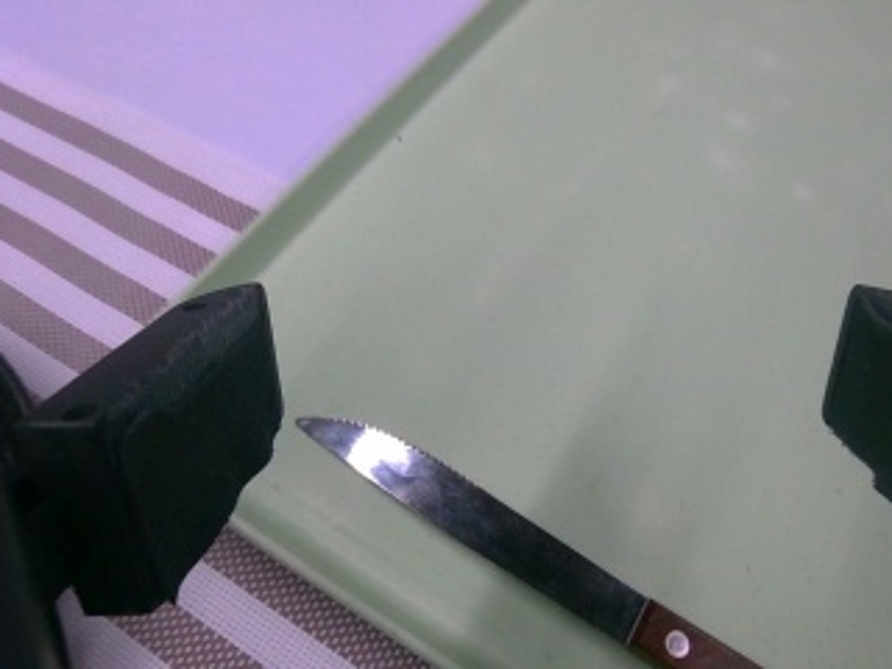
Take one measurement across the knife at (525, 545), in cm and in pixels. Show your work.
True size ≈ 1.3 cm
Edge pixels: (510, 570), (537, 528)
Size in pixels = √((537 − 510)² + (570 − 528)²) = 50 px
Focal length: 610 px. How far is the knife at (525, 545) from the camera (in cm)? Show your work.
Distance = focal length × true size / size in pixels = 610 × 1.3 / 50 = 15.9 cm
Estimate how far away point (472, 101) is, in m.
0.255
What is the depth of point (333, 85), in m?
0.264
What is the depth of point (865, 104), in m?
0.265
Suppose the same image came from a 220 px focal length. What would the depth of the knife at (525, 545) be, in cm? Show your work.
Distance = focal length × true size / size in pixels = 220 × 1.3 / 50 = 5.7 cm
